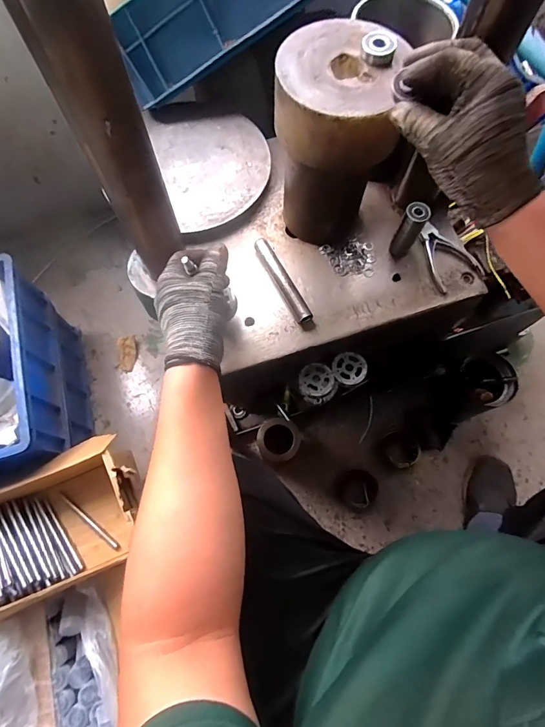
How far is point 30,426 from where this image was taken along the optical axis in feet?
2.176

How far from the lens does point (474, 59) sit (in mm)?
300

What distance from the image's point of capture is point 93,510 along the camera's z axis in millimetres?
766

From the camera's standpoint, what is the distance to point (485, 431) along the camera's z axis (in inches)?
36.85

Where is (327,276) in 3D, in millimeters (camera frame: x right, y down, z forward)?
(80, -128, 568)

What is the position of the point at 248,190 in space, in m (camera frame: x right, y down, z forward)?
(-0.036, -0.264, 0.594)

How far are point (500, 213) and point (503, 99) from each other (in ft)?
0.272

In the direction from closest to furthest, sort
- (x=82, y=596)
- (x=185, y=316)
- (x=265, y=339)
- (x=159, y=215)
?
(x=185, y=316) < (x=159, y=215) < (x=265, y=339) < (x=82, y=596)

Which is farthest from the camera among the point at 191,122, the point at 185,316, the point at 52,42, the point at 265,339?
the point at 191,122

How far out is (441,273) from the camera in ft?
1.880

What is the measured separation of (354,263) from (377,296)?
0.206 feet

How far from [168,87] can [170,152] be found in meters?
0.097

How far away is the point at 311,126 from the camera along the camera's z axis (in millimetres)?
396

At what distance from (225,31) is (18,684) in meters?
1.083

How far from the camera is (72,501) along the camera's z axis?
0.767m

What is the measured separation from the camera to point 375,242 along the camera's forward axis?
591 mm

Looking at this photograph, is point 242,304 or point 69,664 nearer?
point 242,304

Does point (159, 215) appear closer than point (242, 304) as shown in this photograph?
Yes

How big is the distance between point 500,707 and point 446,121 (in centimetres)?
40.8

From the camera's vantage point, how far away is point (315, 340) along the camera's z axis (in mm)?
531

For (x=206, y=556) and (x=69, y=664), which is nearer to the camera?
(x=206, y=556)

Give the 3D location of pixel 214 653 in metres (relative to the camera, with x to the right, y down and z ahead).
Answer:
(-0.047, 0.235, 0.314)

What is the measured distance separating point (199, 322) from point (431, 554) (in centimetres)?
34.6
